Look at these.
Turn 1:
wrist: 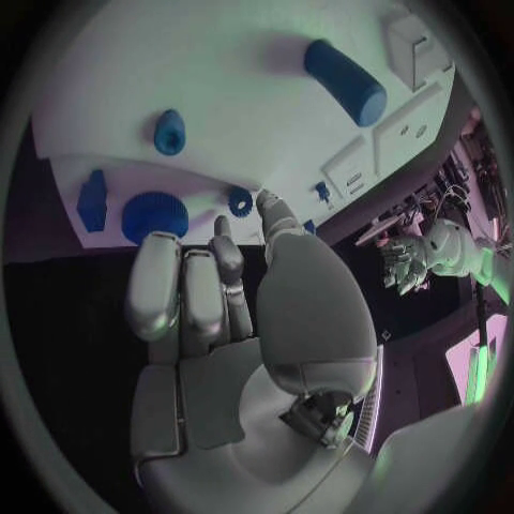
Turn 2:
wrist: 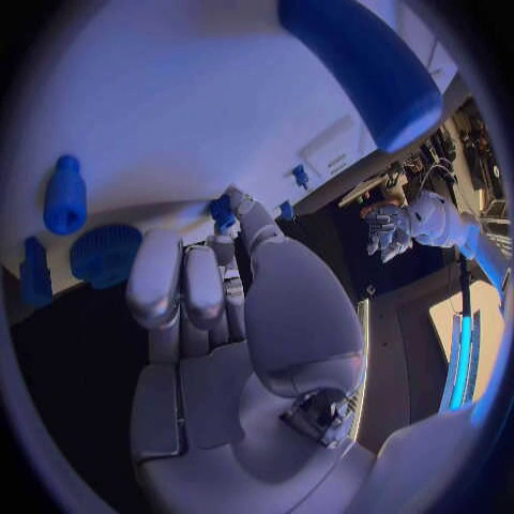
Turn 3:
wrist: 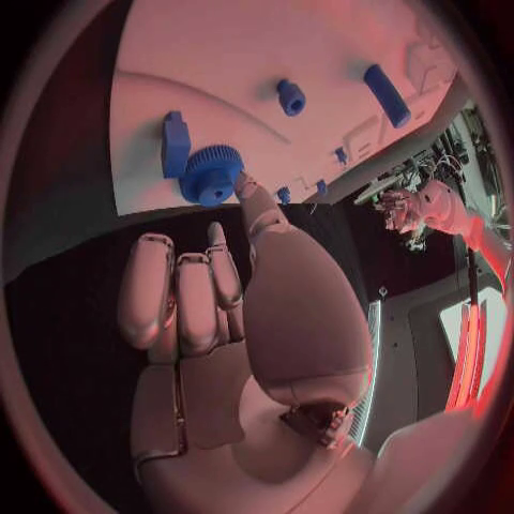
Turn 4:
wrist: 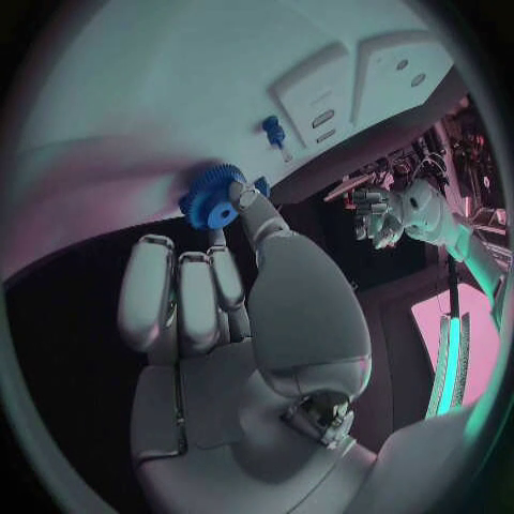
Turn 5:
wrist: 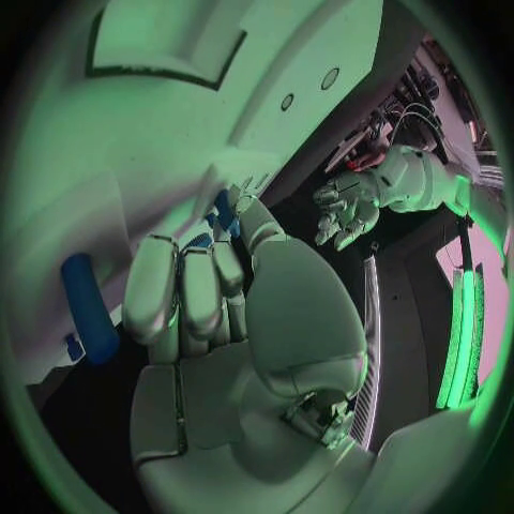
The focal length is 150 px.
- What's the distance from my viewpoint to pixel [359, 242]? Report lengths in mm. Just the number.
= 2252
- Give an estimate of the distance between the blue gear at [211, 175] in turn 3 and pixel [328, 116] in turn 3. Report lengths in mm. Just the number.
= 113
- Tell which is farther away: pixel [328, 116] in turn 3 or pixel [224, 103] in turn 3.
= pixel [328, 116] in turn 3
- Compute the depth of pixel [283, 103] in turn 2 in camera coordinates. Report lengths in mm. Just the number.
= 50
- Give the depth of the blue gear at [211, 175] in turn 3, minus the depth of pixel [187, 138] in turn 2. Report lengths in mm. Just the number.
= 61
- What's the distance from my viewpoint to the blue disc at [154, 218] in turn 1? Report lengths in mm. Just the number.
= 91
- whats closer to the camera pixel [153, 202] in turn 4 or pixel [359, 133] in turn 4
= pixel [153, 202] in turn 4
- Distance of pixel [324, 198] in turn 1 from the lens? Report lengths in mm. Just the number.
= 153
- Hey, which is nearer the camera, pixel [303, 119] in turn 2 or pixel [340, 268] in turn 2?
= pixel [303, 119] in turn 2
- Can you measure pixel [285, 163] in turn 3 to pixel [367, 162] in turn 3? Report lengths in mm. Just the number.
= 280
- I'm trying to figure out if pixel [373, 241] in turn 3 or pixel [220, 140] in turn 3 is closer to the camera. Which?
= pixel [220, 140] in turn 3
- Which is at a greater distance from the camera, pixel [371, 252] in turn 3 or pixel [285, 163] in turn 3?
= pixel [371, 252] in turn 3
